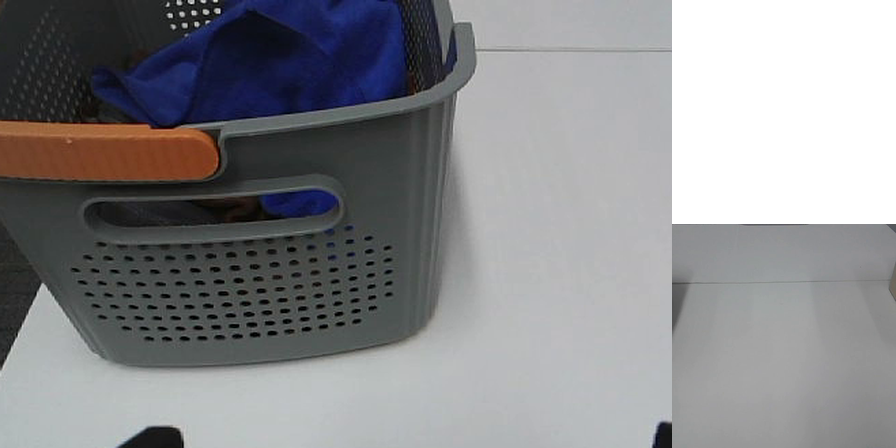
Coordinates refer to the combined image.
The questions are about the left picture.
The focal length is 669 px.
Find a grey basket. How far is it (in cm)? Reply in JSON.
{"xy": [259, 286], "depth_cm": 36.4}
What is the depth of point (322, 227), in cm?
33.0
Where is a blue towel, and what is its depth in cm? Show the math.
Location: (278, 56)
Opposite edges: (93, 75), (403, 42)
Span in the image = √((403 − 93)² + (75 − 42)²) = 312 px
True span ≈ 22.7 cm
Depth = focal length × true span ÷ span in the image = 669 × 22.7 ÷ 312 = 48.7 cm
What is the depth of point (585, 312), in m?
0.465
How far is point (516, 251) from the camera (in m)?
0.504
